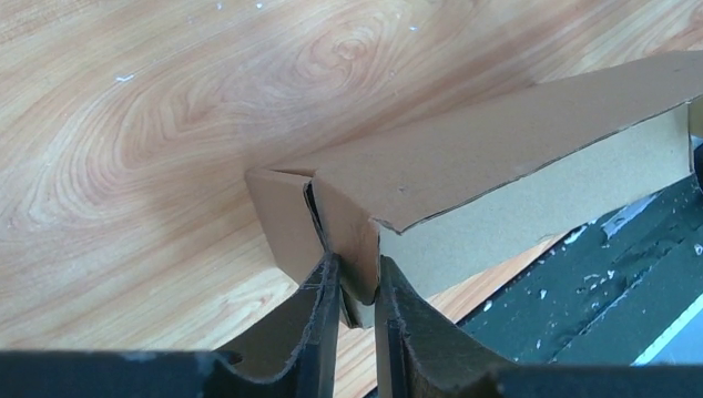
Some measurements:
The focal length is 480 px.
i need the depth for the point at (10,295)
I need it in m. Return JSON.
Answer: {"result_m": 0.194}
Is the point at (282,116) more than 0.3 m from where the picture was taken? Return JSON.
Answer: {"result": false}
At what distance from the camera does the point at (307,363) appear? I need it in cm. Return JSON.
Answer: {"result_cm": 7.1}
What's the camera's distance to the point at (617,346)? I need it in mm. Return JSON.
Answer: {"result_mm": 331}
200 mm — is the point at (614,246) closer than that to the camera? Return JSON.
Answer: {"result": false}
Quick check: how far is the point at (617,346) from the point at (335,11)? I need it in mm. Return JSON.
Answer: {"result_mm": 293}
